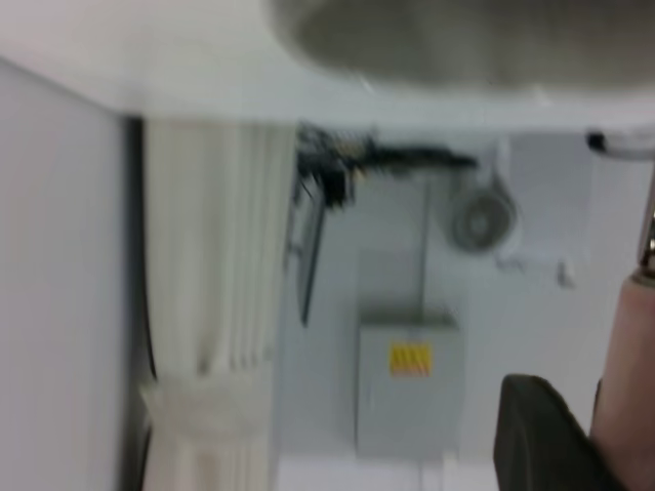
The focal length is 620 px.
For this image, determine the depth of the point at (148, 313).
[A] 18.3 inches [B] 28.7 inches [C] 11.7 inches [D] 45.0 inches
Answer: [B]
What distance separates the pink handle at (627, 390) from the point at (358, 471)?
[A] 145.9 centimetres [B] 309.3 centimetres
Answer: [B]
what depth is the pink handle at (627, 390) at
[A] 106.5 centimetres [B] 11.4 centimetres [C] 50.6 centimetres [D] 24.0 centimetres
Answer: [B]
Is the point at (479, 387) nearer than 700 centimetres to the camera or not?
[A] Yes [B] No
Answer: [A]
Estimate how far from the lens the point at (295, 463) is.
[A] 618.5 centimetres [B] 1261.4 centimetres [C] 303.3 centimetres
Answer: [C]
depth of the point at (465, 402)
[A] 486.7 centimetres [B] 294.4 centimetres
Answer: [B]
